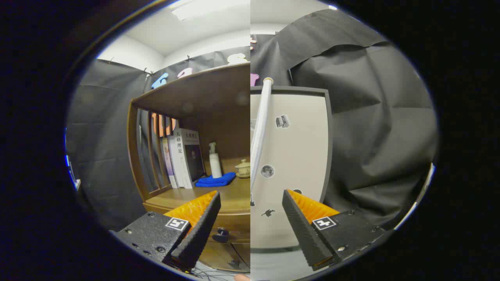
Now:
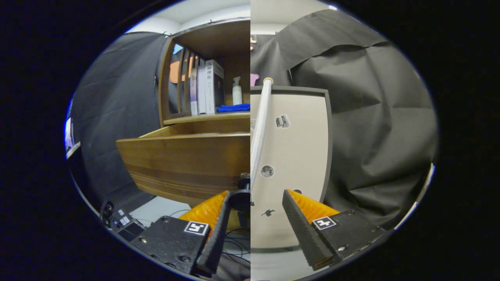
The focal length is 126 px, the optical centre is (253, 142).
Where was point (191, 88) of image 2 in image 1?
[166, 161]
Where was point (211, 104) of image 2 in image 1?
[188, 179]
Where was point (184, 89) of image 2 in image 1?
[159, 162]
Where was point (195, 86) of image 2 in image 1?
[169, 159]
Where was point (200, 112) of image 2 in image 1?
[179, 186]
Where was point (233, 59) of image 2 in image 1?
[206, 117]
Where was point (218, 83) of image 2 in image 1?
[192, 153]
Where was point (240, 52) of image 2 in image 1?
[212, 109]
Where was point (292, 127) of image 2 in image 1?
moved
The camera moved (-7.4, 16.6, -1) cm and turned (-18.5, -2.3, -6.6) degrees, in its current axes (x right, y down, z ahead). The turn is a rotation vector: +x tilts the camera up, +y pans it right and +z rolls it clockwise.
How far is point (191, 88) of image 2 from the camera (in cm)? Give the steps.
Match in image 1: (166, 161)
Lens distortion: too large to triangulate
Depth: about 43.3 cm
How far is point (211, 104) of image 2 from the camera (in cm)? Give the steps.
Match in image 1: (188, 179)
Lens distortion: too large to triangulate
Depth: about 45.4 cm
